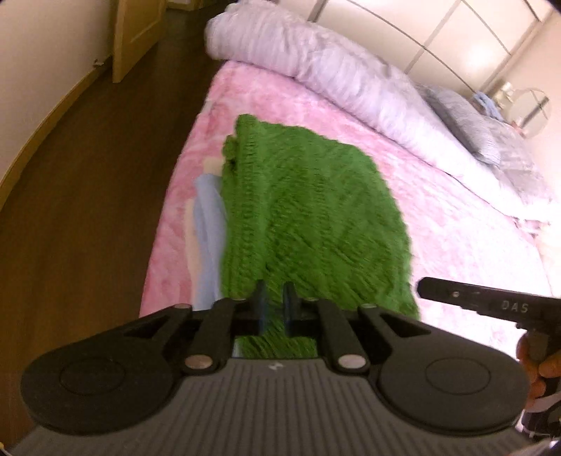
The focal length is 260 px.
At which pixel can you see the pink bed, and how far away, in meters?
[456, 218], 0.607 meters

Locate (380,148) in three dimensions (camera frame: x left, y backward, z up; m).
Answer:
(-0.263, -0.607, 0.192)

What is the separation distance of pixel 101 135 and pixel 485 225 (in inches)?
60.29

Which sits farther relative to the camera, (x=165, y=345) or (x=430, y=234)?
(x=430, y=234)

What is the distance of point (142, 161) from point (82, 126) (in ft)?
1.288

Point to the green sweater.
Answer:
(309, 218)

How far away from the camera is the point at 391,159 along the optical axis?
605 millimetres

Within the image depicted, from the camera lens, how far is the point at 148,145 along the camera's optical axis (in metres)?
0.969

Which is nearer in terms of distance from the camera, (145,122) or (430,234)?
(430,234)

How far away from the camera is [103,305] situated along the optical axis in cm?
64.2

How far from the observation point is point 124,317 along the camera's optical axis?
2.143ft

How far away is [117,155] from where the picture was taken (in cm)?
89.1

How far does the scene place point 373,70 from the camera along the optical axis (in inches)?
22.80

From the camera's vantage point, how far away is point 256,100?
0.478m

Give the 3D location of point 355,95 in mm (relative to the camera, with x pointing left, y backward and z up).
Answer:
(-188, -552, 307)

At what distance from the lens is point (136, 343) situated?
62 millimetres

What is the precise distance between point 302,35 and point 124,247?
0.798 metres

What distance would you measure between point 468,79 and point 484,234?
1.933m

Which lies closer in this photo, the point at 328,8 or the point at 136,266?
the point at 136,266
